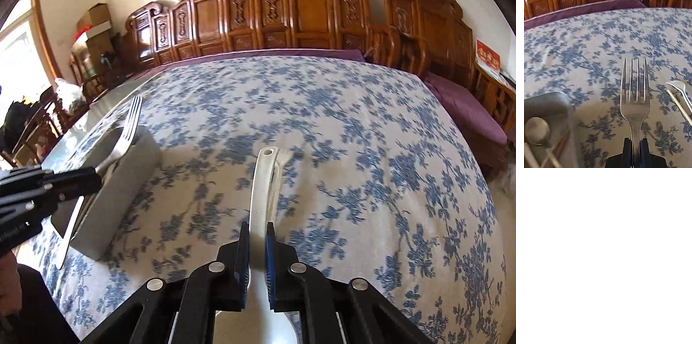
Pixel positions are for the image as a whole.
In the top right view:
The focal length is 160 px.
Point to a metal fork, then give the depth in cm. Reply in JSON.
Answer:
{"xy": [635, 110], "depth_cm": 14.3}

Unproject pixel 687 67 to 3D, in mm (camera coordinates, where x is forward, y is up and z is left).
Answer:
(331, 41, -177)

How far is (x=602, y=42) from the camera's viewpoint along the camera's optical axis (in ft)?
1.423

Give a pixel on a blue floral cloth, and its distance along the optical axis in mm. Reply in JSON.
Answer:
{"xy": [663, 42], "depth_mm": 412}

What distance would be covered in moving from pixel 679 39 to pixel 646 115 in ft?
1.213

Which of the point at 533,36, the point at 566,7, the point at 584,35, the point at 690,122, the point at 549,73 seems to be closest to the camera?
the point at 690,122

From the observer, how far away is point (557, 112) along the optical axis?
26.2 centimetres

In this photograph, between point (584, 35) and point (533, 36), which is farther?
point (533, 36)

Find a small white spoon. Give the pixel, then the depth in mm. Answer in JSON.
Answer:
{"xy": [691, 108], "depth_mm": 248}

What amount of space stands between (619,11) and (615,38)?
246 millimetres

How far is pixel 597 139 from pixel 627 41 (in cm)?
28.2

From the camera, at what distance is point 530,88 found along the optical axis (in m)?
0.332

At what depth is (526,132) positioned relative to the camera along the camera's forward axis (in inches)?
9.27

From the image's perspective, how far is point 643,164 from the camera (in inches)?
3.23

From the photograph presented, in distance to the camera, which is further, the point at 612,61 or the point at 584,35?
the point at 584,35

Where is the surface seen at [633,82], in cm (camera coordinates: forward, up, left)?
(16.3, 0.2, -2.6)

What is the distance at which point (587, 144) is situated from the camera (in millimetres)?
227

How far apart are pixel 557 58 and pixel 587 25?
0.653 feet

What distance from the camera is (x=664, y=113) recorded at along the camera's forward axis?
25.0cm

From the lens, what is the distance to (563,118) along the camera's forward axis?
0.262 meters

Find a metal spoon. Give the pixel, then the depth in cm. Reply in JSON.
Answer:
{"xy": [538, 130], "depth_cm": 23.1}
